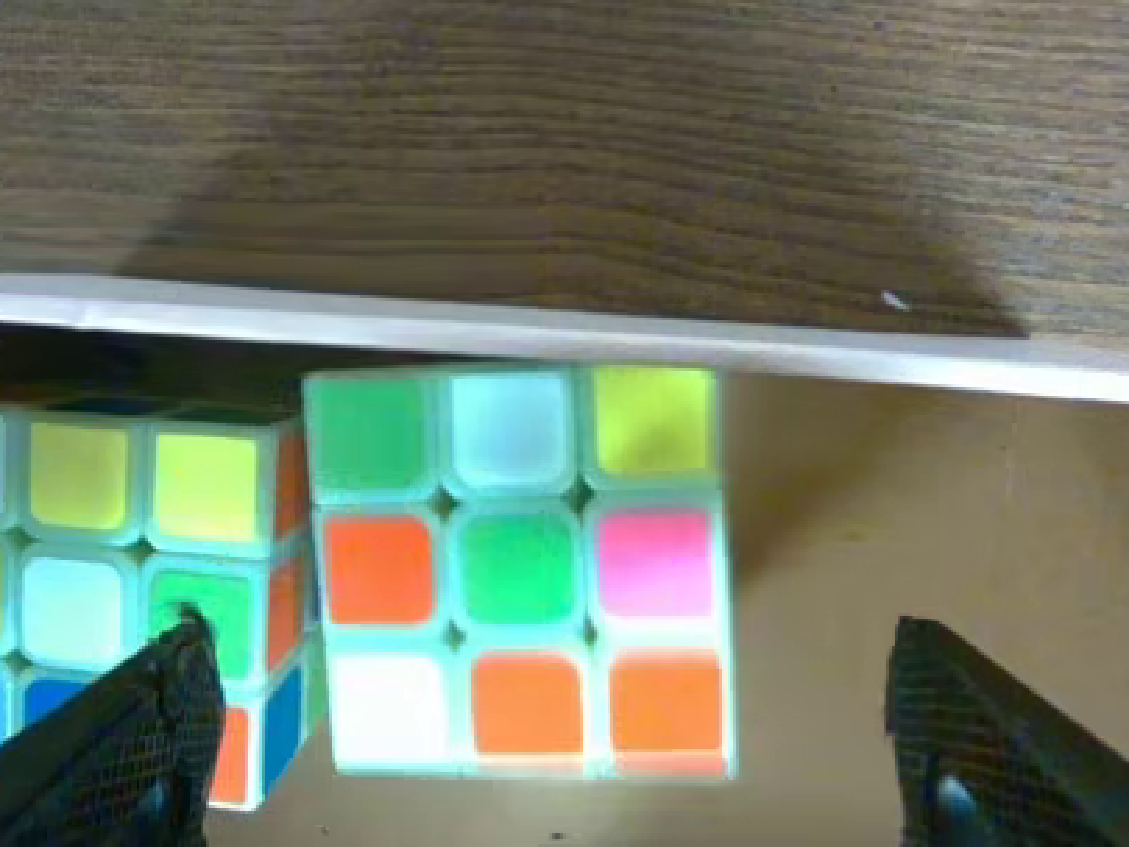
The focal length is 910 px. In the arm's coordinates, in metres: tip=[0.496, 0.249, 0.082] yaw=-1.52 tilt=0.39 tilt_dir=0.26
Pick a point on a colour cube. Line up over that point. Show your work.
Colour cube: at (517, 483)
Going straight down, the gripper lands at: (547, 590)
Offset right in the picture ≈ -0.004 m
Offset up in the picture ≈ 0.015 m
Picture right, in the arm's axes = (cos(yaw), sin(yaw)) = (cos(-1.52), sin(-1.52)) = (0.051, -0.999)
Picture up, in the arm's axes = (-sin(yaw), cos(yaw)) = (0.999, 0.051)
Move = offset right × picture right + offset up × picture up = -0.004 × (0.051, -0.999) + 0.015 × (0.999, 0.051) = (0.015, 0.005) m
Goal = tip + move = (0.496, 0.249) + (0.015, 0.005) = (0.511, 0.254) m
Length of the move = √(0.015² + 0.005²) = 0.016 m
Lined up to begin with (within 0.02 m)? 0.016 < 0.02, so yes
